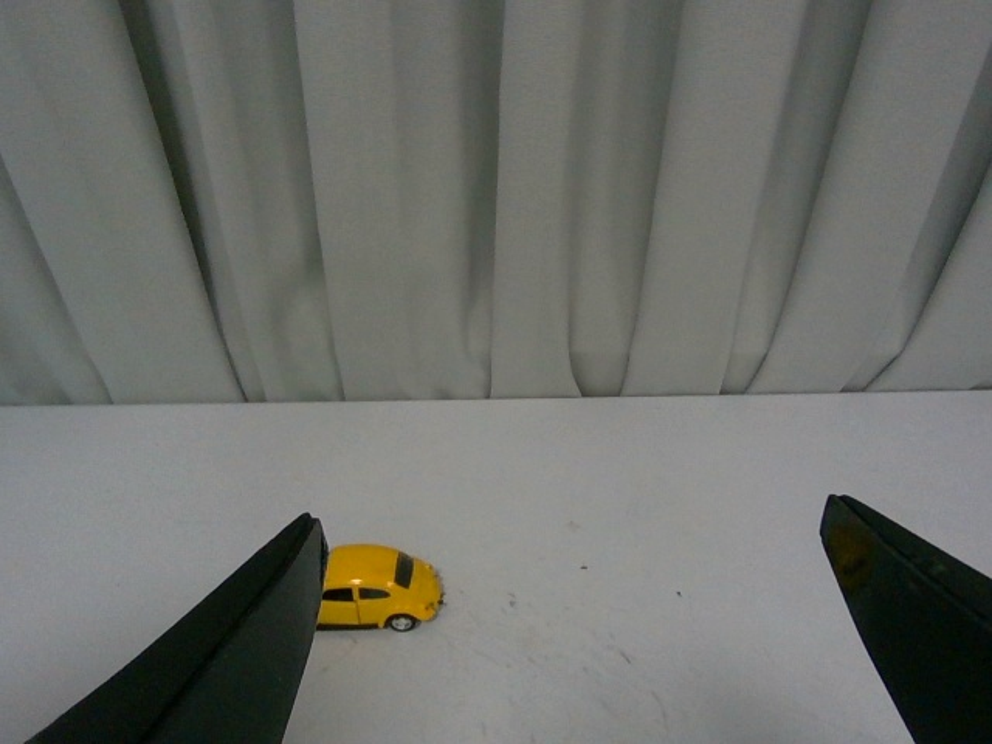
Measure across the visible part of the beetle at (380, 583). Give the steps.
Real size: about 4.8 cm
Endpoints: (380, 628), (381, 546)
Size in the image = sqrt((381 - 380)^2 + (628 - 546)^2) = 82 px
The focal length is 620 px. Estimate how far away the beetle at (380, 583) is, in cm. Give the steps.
Depth = focal length * real size / size in the image = 620 * 4.8 / 82 = 36.3 cm
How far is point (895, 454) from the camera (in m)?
0.53
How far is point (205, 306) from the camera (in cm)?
49.8
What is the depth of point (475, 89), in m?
0.41
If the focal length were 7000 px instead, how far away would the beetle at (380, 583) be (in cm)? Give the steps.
Depth = focal length * real size / size in the image = 7000 * 4.8 / 82 = 409.8 cm
